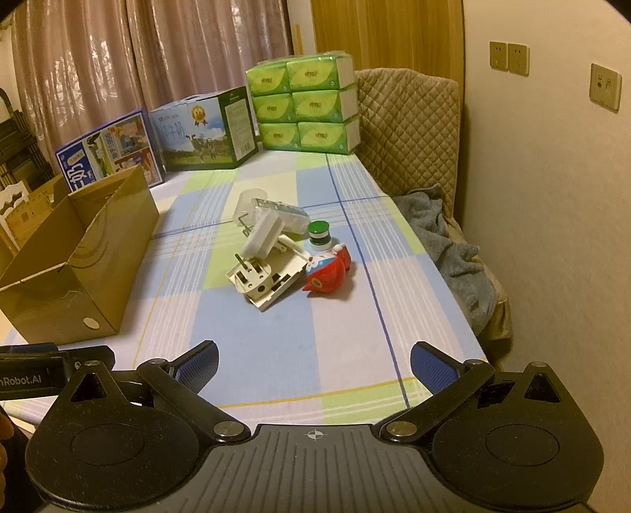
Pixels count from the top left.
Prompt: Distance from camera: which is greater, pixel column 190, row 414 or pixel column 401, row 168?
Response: Pixel column 401, row 168.

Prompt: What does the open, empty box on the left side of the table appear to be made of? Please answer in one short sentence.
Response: The open box appears to be made of cardboard.

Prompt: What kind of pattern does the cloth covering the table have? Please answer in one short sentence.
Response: The tablecloth has a plaid pattern of checks and stripes.

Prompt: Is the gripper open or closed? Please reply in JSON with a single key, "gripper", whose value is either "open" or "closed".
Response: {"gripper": "open"}

